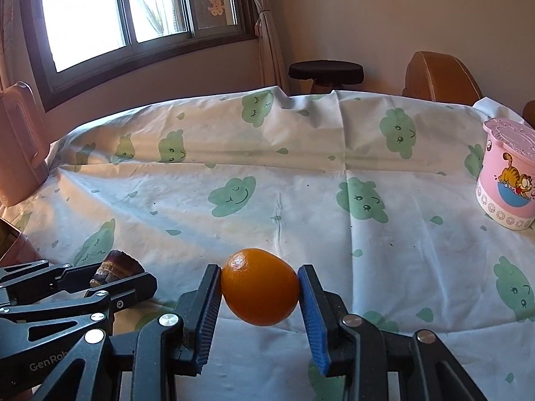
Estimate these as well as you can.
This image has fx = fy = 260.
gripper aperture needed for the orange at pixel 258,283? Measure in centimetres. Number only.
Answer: 3.7
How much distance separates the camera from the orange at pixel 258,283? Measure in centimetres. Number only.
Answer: 10.4
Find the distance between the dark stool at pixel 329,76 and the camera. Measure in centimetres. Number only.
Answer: 163.0
